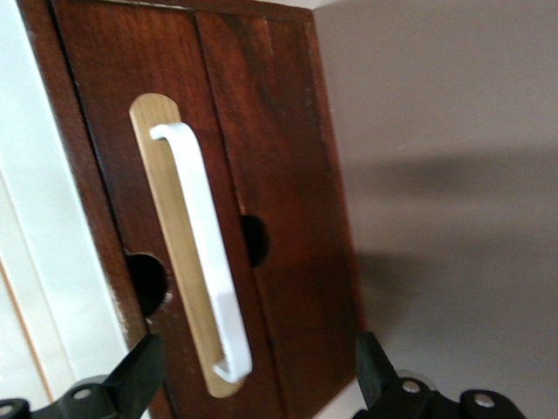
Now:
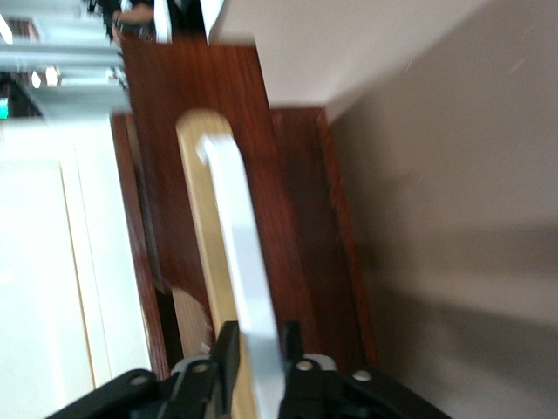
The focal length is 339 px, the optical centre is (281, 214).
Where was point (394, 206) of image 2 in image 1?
[415, 140]
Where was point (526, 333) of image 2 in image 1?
out of view
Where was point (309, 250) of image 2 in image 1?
[302, 192]
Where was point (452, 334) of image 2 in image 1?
[474, 275]
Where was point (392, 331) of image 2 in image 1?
[390, 274]
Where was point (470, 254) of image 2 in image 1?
[520, 194]
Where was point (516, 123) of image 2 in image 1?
out of view
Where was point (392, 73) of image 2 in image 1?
out of view
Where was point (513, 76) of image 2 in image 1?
out of view
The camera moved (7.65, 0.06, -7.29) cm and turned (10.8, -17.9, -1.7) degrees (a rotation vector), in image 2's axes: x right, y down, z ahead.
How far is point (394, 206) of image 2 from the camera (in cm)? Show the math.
In image 1: (415, 140)
Lens distortion: small
Without the rotation = (415, 140) rotated by (-10.8, 17.9, 1.7) degrees = (556, 204)
Parallax in x = 556 - 394 = 162 px
Pixels from centre = 556 - 281 = 275 px
Depth = (focal length * move right - pixels from centre * move ahead) / parallax = (339 * 7.65 - 275 * (-7.29)) / 162 = (2593.35 - (-2004.75)) / 162 = 4598.1 / 162 = 28.4 cm
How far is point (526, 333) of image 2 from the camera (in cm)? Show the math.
In image 1: out of view, so can't triangulate
Estimated depth ~ 19.6 cm
